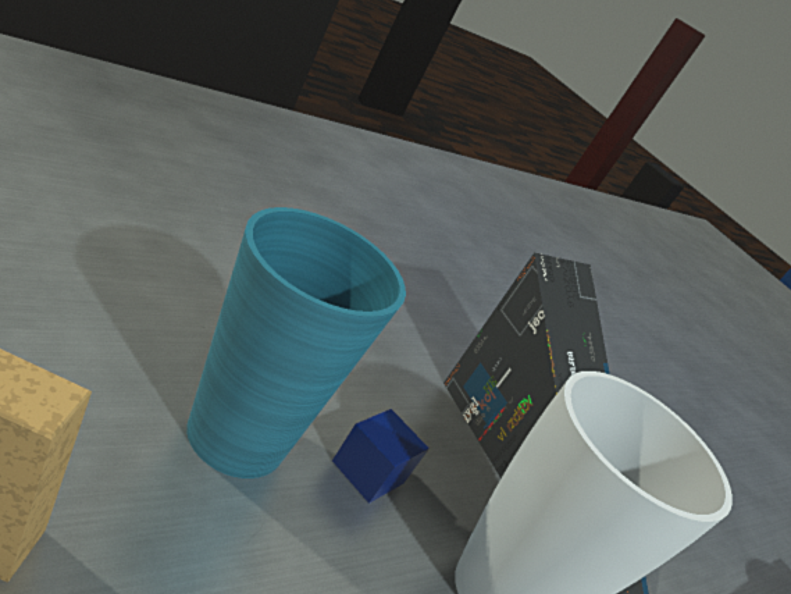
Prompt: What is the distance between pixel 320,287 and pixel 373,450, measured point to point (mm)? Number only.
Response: 86

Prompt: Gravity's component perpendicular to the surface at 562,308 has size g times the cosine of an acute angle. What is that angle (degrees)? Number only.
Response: 32

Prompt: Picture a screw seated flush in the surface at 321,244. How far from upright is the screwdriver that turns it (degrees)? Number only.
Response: 84

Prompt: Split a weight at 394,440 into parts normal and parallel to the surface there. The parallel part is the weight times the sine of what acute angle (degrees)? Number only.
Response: 0

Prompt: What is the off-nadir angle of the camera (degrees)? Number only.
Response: 62

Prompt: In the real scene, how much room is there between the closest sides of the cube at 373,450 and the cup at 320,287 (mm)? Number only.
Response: 23

